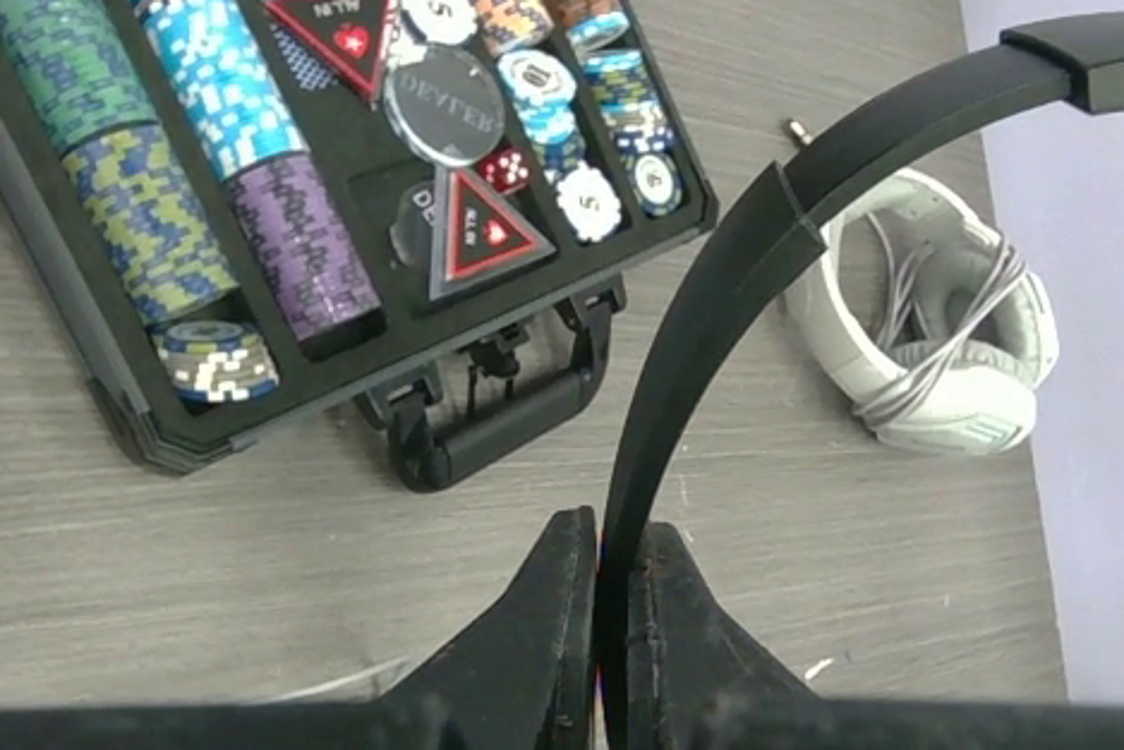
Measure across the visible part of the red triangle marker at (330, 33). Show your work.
True span ≈ 4.4 cm
Edges: (282, 25), (386, 43)
Apparent span = sqrt((386 - 282)^2 + (43 - 25)^2) = 106 px
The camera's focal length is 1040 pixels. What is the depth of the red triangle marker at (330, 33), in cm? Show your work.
Distance from the camera = focal length * true span / apparent span = 1040 * 4.4 / 106 = 43.2 cm
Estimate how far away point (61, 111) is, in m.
0.367
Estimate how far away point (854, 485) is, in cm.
69.2
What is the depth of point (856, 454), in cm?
70.0
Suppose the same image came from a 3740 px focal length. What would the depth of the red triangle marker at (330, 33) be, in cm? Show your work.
Distance from the camera = focal length * true span / apparent span = 3740 * 4.4 / 106 = 155.2 cm
